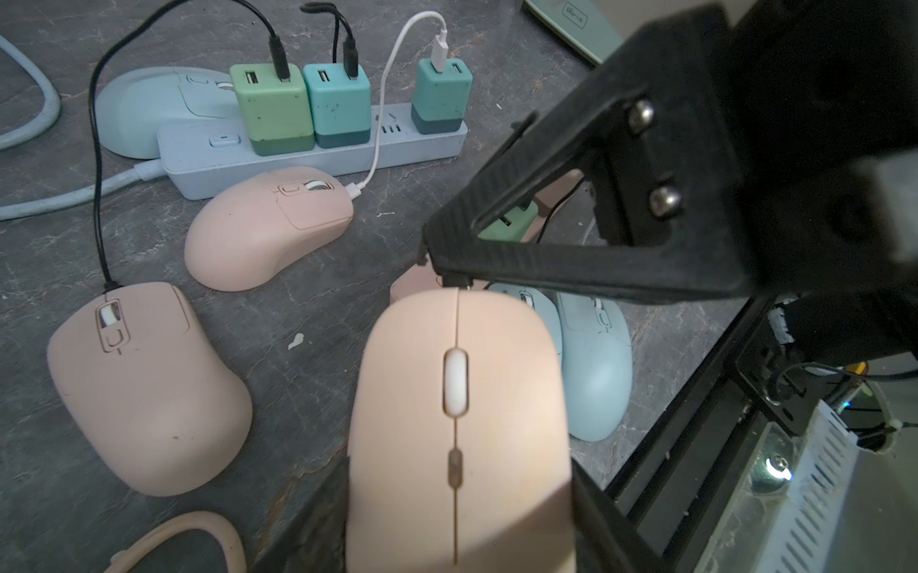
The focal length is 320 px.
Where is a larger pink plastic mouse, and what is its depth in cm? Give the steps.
Location: (143, 387)
Edges: (90, 301), (211, 479)
Size in the image = √((211 − 90)² + (479 − 301)²) = 215 px
Actual size ≈ 10.9 cm
Depth = focal length × actual size / size in the image = 320 × 10.9 / 215 = 16.2 cm
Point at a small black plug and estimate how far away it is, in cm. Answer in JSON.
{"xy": [459, 282], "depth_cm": 10.1}
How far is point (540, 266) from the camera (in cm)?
8.9
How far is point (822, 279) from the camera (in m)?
0.061
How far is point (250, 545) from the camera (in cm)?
16.0
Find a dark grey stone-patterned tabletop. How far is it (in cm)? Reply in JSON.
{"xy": [307, 309], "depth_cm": 21.7}
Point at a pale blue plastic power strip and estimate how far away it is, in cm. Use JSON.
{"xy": [319, 154], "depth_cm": 24.3}
